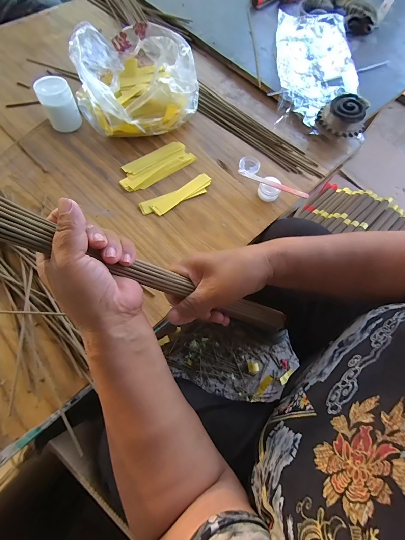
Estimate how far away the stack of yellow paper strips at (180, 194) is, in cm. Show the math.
Endpoints: (142, 213), (211, 181)
Actual size: about 13.1 cm
Apparent size = sqrt((211 - 142)^2 + (213 - 181)^2) = 76 px
Focal length: about 260 px
Depth = focal length * actual size / apparent size = 260 * 13.1 / 76 = 44.8 cm
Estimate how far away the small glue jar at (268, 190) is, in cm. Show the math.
Endpoints: (268, 175), (268, 202)
Actual size: about 4.6 cm
Apparent size = 202 - 175 = 27 px
Depth = focal length * actual size / apparent size = 260 * 4.6 / 27 = 44.3 cm
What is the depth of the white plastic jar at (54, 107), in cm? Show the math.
Endpoints: (45, 75), (72, 132)
Actual size: about 11.0 cm
Apparent size = sqrt((72 - 45)^2 + (132 - 75)^2) = 63 px
Depth = focal length * actual size / apparent size = 260 * 11.0 / 63 = 45.4 cm
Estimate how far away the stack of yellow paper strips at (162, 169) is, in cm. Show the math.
Endpoints: (121, 187), (190, 153)
Actual size: about 13.6 cm
Apparent size = sqrt((190 - 121)^2 + (187 - 153)^2) = 77 px
Depth = focal length * actual size / apparent size = 260 * 13.6 / 77 = 45.9 cm
